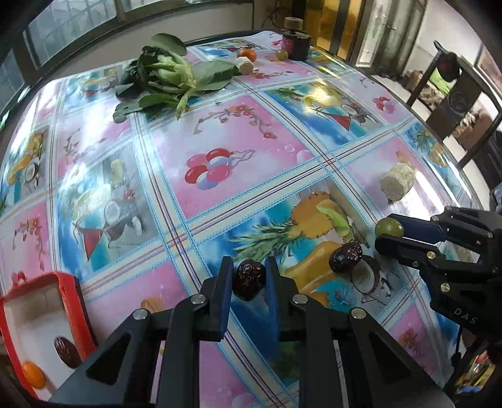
To fit around the wrinkled dark red date, the fingers should spread 2 centimetres.
Weighing the grape against the pale chunk for camera distance, the nearer is the pale chunk.
